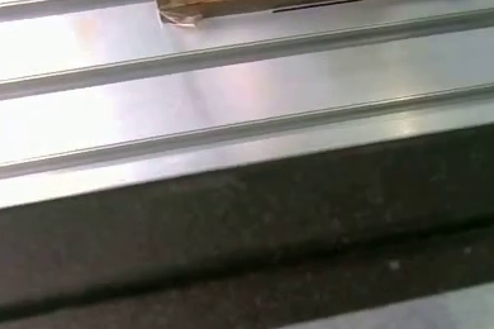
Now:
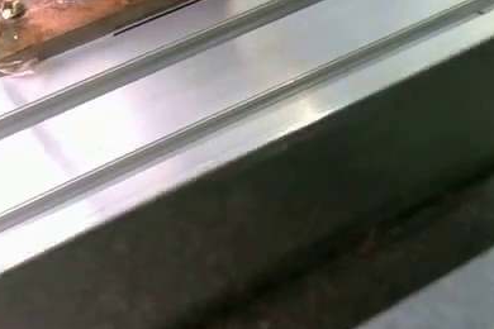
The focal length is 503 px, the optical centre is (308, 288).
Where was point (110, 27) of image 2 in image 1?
[272, 4]
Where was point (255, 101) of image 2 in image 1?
[382, 105]
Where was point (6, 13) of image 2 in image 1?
out of view
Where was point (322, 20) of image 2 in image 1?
[466, 48]
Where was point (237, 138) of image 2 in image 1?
[356, 134]
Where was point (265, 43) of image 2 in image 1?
[407, 55]
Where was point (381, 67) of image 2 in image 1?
out of view
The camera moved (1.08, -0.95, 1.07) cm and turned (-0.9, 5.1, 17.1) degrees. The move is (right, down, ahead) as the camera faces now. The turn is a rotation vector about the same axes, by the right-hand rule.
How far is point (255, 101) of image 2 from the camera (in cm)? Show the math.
In image 1: (382, 105)
Lens distortion: small
Corrected for the turn = (382, 105) rotated by (0.9, -5.1, -17.1) degrees = (280, 90)
Disparity in x = 280 - 255 = 25 px
Pixels from centre = 280 - 308 = -28 px
Depth = (focal length × move right - pixels from centre × move ahead) / disparity = (503 × 1.08 - (-28) × 1.07) / 25 = (543.24 - (-29.96)) / 25 = 573.2 / 25 = 22.9 cm
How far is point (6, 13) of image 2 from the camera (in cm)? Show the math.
In image 1: out of view, so can't triangulate
Depth by eye ≈ 20.9 cm
